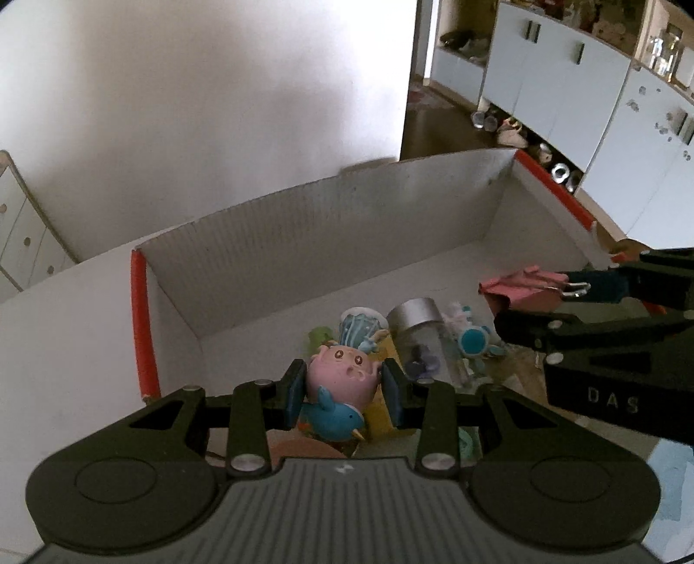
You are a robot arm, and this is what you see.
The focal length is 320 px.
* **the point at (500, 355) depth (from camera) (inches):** 8.4
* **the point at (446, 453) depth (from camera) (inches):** 2.4
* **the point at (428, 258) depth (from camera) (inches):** 11.2
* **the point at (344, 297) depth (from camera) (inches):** 10.3
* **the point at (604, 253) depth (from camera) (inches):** 6.6
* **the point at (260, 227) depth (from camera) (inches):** 7.2
